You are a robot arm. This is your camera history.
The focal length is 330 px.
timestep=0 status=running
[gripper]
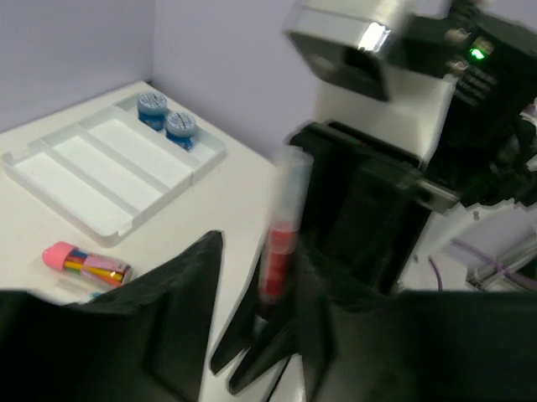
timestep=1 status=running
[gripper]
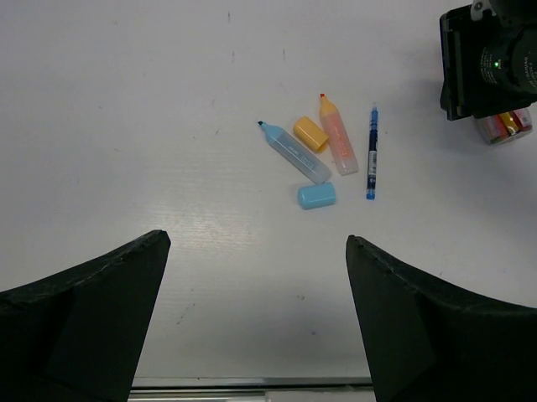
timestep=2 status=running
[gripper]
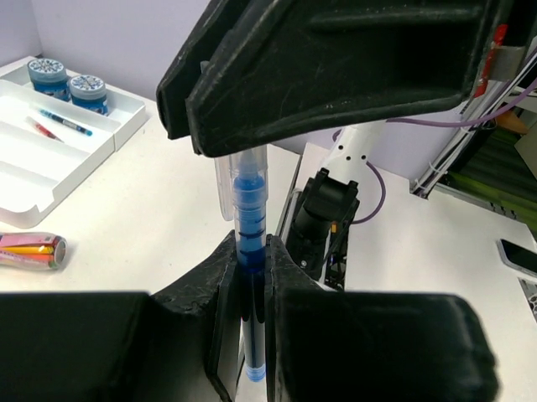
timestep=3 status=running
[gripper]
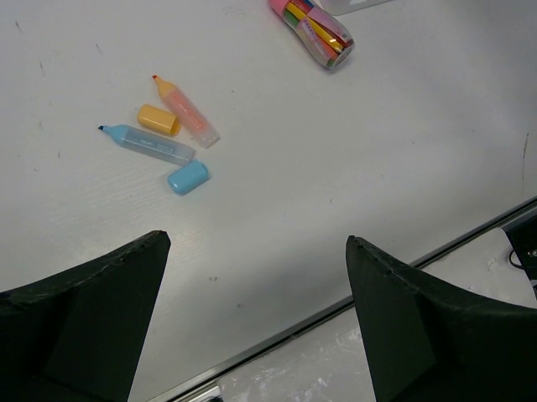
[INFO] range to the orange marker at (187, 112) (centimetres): 37.1
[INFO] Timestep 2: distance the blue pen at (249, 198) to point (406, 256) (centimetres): 62.0
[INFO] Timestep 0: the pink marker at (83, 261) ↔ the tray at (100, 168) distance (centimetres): 24.2
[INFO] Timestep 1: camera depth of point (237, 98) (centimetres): 39.8
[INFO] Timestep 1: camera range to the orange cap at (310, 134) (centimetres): 37.8
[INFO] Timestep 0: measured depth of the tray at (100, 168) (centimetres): 66.3
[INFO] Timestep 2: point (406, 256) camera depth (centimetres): 64.0
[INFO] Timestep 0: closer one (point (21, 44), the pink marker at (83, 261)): pink marker at (83, 261)
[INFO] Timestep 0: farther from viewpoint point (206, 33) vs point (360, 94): point (206, 33)
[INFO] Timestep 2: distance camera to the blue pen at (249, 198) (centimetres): 9.4
